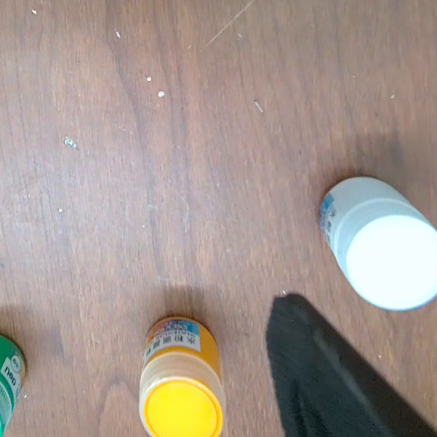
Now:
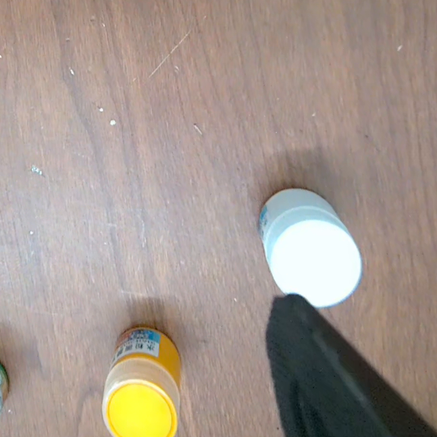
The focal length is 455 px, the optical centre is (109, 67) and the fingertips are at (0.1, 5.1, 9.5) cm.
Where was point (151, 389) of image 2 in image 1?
[195, 387]
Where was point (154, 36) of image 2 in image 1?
out of view
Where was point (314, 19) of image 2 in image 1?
out of view
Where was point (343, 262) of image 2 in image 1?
[430, 262]
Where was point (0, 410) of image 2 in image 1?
[17, 397]
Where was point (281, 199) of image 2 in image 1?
[350, 188]
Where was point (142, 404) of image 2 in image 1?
[185, 403]
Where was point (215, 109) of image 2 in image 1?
[280, 84]
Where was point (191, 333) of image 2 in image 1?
[232, 326]
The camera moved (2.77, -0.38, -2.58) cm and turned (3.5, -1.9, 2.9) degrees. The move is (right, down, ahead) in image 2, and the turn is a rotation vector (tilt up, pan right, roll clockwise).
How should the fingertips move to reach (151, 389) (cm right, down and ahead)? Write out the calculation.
Same point in image 1: (195, 387)
Lens distortion: small
Without the rotation = (195, 387) rotated by (-3.5, 1.9, -2.9) degrees = (233, 428)
Disparity in x = 233 - 151 = 82 px
Pixels from centre = 233 - 109 = 124 px
Depth = (focal length * move right - pixels from centre * move ahead) / disparity = (455 * 2.77 - 124 * (-2.58)) / 82 = (1260.35 - (-319.92)) / 82 = 1580.27 / 82 = 19.3 cm
Right of the camera: about 1.8 cm
Down from the camera: about 12.8 cm
From the fingertips = (right, down, depth) - fingertips = (1.8, 12.8, 19.3) - (0.1, 5.1, 9.5) = (1.7, 7.7, 9.8) cm
Between the fingers? no
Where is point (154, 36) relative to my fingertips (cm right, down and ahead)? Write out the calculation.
Same point in image 1: out of view, so can't triangulate
Estimated depth: about 21.0 cm
Right of the camera = (x - centre x) * depth / focal length = (154 - 109) * 21.0 / 455 = 2.1 cm
Down from the camera = (y - centre y) * depth / focal length = (36 - 67) * 21.0 / 455 = -1.4 cm
From the fingertips = (right, down, depth) - fingertips = (2.1, -1.4, 21.0) - (0.1, 5.1, 9.5) = (2.0, -6.5, 11.5) cm
Between the fingers? no
